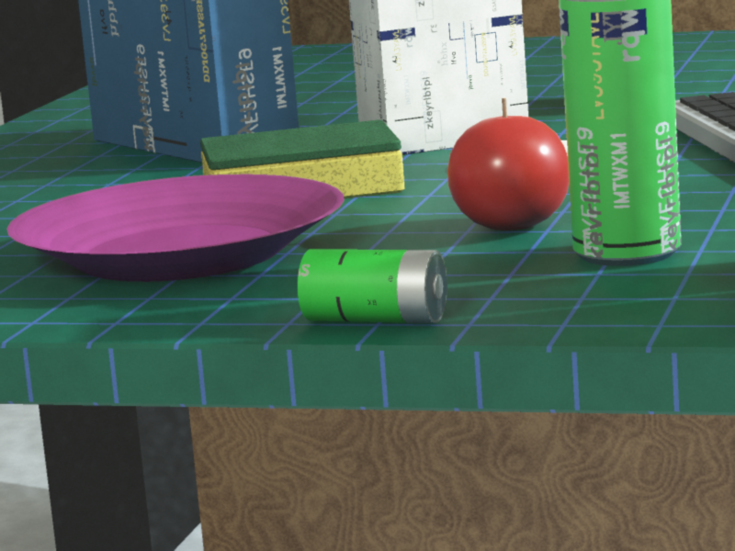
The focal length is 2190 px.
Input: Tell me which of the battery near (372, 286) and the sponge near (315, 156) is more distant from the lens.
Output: It would be the sponge.
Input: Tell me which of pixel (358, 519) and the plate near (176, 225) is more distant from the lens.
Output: Pixel (358, 519) is further away.
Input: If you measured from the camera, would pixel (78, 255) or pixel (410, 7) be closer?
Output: I'd say pixel (78, 255).
